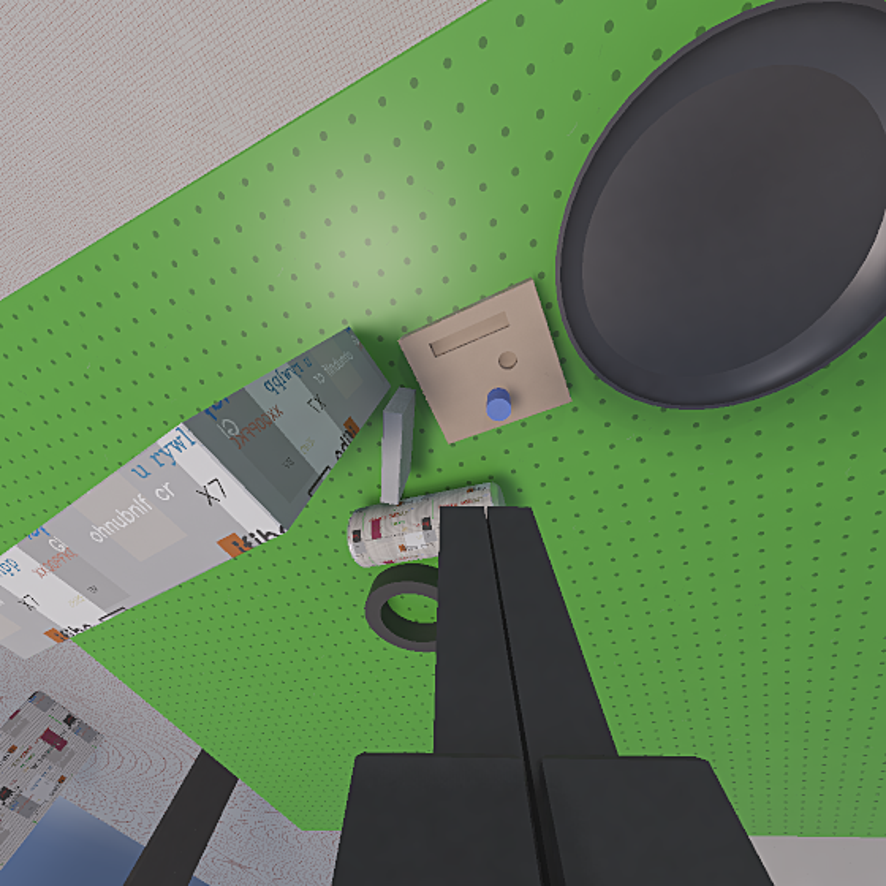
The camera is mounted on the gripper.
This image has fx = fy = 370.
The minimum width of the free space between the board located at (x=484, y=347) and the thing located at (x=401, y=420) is 1.0 cm.
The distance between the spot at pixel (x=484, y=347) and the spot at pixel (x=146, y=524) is 20.7 cm.
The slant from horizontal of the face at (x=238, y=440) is 90°.
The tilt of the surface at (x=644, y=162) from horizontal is 0°.
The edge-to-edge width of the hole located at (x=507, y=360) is 1.3 cm.
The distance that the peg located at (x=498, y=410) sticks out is 2.1 cm.
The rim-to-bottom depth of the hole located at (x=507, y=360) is 0.7 cm.
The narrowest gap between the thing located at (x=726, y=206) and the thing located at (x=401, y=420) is 11.6 cm.
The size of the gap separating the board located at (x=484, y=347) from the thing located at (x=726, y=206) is 0.9 cm.
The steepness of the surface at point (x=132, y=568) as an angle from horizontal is 0°.
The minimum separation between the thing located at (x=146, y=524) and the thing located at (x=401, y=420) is 0.6 cm.
